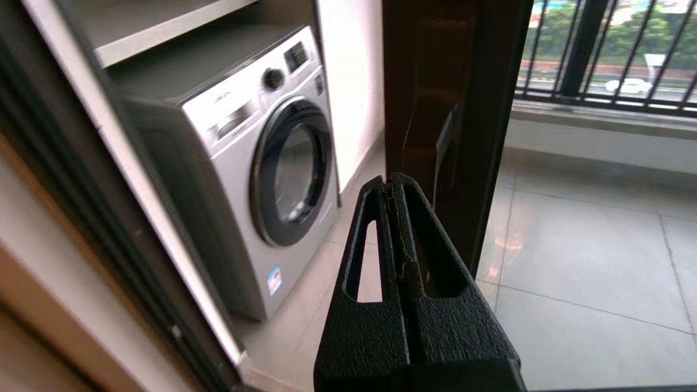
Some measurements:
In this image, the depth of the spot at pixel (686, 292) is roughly 124.6 cm.
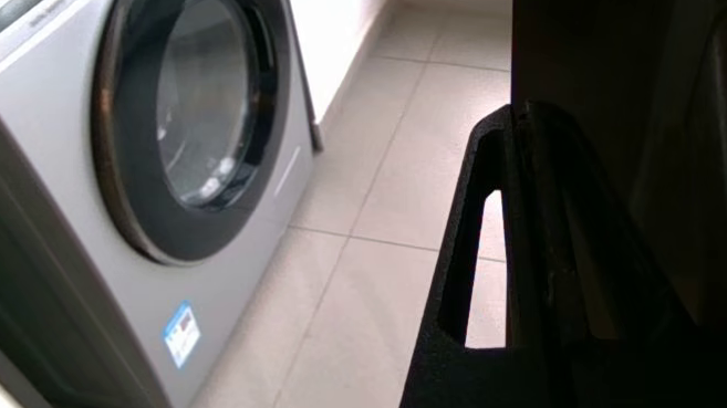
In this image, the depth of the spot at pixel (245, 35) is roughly 114.2 cm.
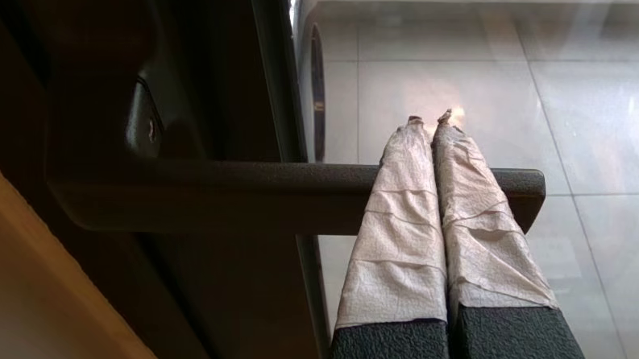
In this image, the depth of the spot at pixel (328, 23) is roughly 201.8 cm.
